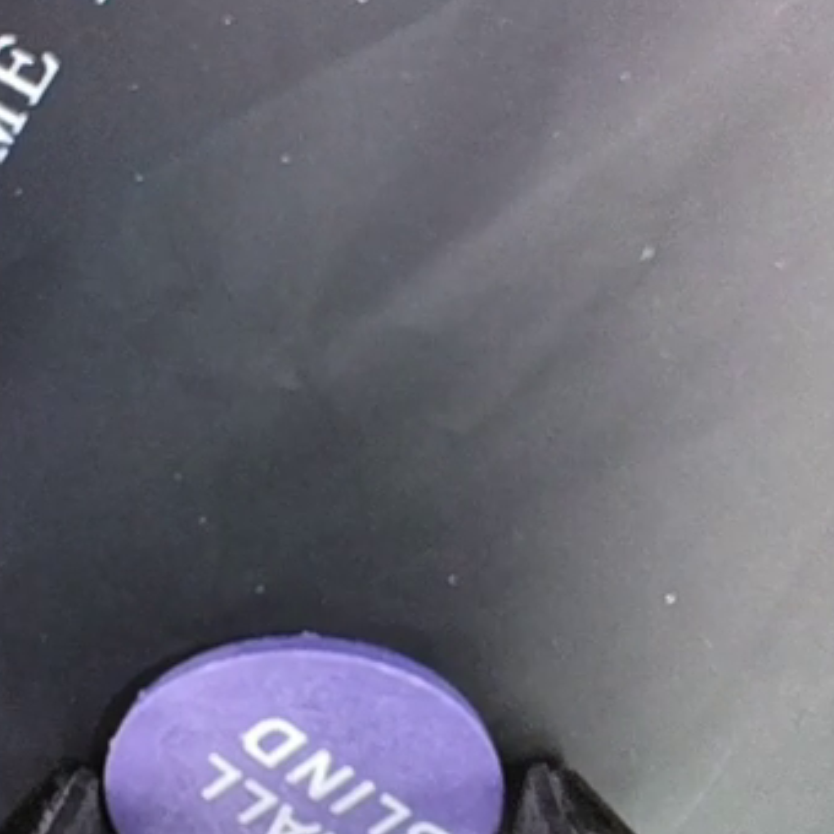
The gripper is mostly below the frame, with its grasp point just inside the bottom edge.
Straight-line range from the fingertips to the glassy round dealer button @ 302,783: 0.4 inches.
